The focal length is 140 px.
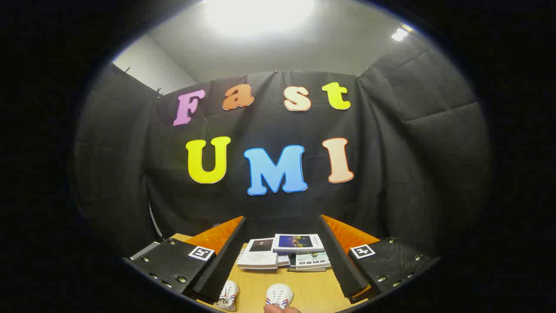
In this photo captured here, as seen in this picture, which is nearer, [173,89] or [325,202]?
[325,202]

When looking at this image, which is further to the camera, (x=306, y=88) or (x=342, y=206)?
(x=306, y=88)

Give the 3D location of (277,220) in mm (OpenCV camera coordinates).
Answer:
(-31, 400, 784)

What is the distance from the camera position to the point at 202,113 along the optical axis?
0.894 metres

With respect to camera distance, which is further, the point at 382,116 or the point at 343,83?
the point at 343,83

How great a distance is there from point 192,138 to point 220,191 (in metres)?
0.478

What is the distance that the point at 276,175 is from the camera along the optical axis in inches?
32.21

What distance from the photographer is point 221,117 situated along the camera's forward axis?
881 millimetres

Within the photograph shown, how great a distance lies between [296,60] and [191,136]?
7.839ft

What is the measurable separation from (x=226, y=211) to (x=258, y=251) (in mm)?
371

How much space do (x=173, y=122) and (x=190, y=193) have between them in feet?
2.259

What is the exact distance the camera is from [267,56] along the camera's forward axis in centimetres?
194.3

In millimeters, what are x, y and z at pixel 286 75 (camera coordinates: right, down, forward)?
(36, -809, 961)

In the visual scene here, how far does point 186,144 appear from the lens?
2.803 ft

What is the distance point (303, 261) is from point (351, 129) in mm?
907

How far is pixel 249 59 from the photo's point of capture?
202.7cm

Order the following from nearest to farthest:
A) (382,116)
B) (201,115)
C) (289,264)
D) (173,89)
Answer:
(289,264), (382,116), (201,115), (173,89)

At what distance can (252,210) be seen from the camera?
79.2cm

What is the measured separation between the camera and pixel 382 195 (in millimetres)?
691

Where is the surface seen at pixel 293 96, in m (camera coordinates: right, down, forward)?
(0.080, -0.530, 0.910)

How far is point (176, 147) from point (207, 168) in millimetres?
369

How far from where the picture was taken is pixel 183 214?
2.569ft

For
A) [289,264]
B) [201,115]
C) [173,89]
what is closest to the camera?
[289,264]
